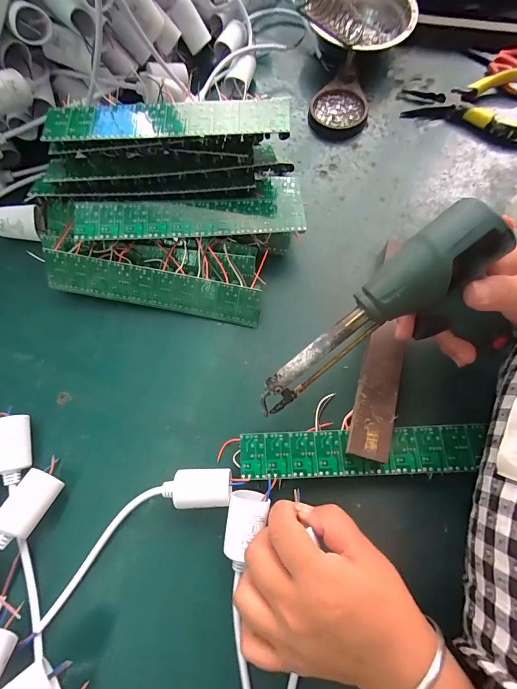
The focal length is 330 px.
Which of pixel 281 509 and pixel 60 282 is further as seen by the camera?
pixel 60 282

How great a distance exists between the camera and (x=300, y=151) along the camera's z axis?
0.376 metres

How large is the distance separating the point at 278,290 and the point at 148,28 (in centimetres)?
28.2

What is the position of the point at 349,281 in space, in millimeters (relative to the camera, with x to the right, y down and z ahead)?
(93, -64, 339)

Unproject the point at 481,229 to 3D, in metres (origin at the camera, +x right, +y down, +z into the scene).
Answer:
(0.124, -0.064, 0.185)

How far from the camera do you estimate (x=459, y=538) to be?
0.257 metres

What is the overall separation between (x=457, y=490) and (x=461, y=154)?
1.141 ft

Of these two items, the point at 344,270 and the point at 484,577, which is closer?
the point at 484,577

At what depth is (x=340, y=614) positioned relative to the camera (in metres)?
0.187

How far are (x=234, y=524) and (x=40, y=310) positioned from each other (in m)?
0.273

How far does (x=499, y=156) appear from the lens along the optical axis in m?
0.363

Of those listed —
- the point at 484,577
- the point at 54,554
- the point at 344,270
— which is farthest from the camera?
the point at 344,270

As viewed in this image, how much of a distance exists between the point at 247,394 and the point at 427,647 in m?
0.204

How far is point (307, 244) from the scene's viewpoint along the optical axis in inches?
13.70

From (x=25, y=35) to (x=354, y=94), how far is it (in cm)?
32.7

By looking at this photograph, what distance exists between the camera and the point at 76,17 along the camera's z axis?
29.6cm

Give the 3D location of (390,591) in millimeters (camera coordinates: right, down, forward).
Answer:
(82, 153, 205)

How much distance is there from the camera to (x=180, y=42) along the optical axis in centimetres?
38.5

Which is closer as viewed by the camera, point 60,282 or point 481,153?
point 60,282

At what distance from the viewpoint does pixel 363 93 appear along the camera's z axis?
15.18 inches

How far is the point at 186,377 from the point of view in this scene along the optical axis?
0.308m

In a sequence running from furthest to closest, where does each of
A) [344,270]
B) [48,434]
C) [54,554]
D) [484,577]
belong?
[344,270]
[48,434]
[54,554]
[484,577]

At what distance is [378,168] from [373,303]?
23.9 cm
